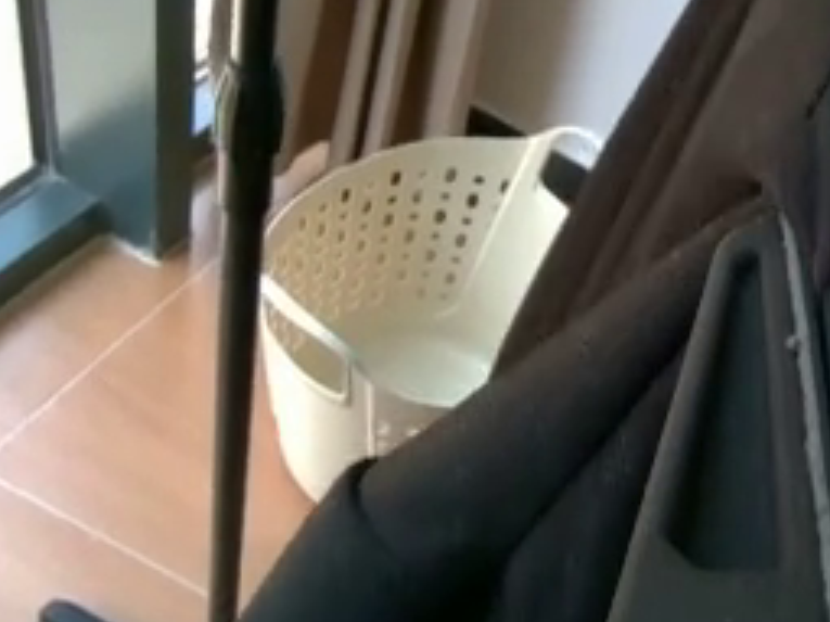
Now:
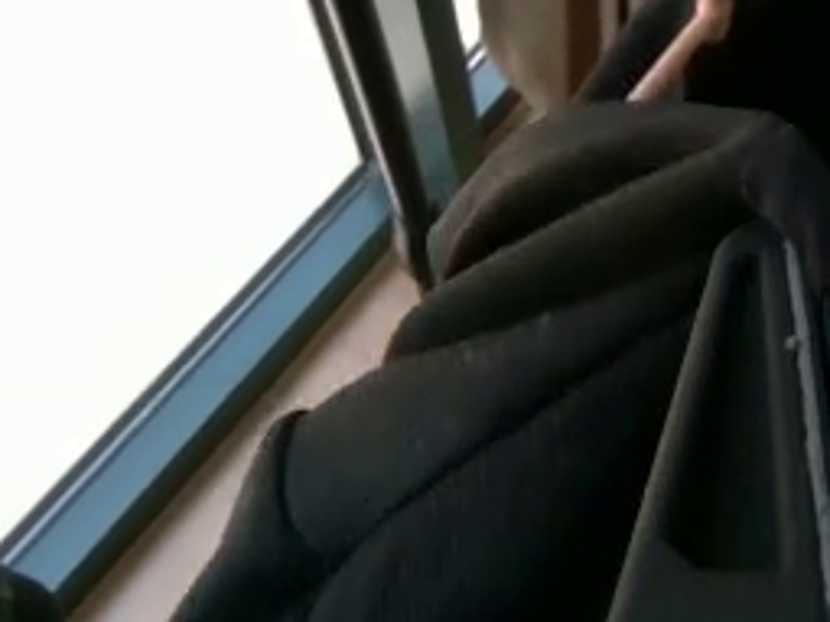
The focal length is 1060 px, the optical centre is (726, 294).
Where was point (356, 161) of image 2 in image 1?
[24, 170]
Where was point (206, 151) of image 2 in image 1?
out of view
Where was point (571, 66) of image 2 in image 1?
[308, 102]
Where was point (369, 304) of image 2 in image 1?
[16, 332]
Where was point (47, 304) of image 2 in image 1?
out of view
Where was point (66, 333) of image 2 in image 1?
out of view
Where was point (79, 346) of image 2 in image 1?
out of view
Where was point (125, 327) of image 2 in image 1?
out of view
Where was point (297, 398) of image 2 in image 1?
out of view
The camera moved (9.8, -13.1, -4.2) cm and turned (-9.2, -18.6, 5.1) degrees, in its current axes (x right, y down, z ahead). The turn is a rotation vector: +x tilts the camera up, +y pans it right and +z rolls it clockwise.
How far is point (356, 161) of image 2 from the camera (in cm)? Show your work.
Match in image 1: (24, 170)
Lens distortion: small
Without the rotation = (24, 170) rotated by (9.2, 18.6, -5.1) degrees = (419, 64)
Parallax in y = 64 - 161 = -97 px
Pixels from centre = 64 - 294 = -230 px
Depth = (focal length × move down - pixels from centre × move ahead) / parallax = (1060 × (-13.1) - (-230) × (-4.2)) / (-97) = (-13886 - 966) / (-97) = -14852 / (-97) = 153.1 cm
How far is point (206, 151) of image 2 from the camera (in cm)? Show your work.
Match in image 1: out of view, so can't triangulate
Estimated depth ≈ 133.9 cm
